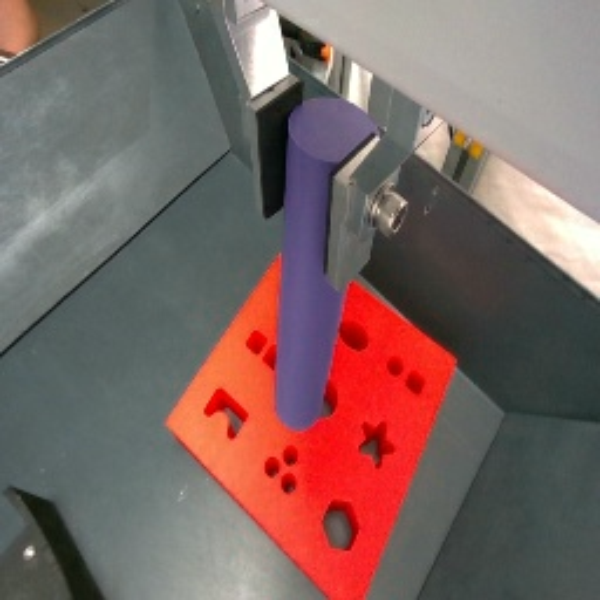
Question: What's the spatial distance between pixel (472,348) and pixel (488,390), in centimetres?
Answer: ~5cm

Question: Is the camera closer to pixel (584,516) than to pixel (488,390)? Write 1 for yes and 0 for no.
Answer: 1

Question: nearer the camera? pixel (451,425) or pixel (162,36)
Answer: Pixel (451,425)

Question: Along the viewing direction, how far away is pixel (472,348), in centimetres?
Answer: ~44cm

